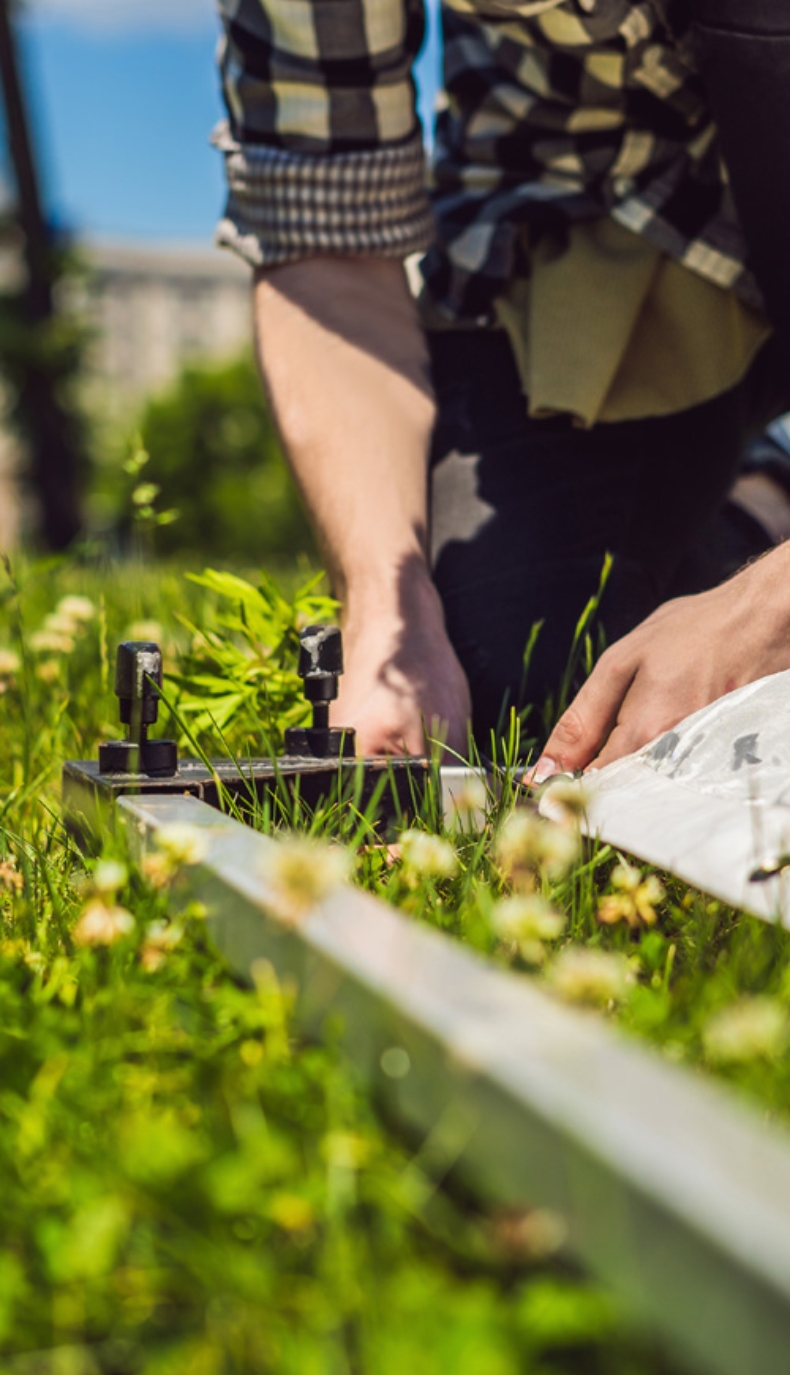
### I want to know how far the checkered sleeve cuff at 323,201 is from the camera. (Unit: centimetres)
Roughly 112.6cm

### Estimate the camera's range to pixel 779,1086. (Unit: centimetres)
Roughly 63.4cm

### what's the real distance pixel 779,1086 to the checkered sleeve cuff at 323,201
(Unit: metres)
Roughly 0.696m

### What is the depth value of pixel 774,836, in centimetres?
Roughly 72.5cm

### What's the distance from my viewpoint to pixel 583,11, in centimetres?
Roughly 106.0cm

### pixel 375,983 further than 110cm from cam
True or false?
False

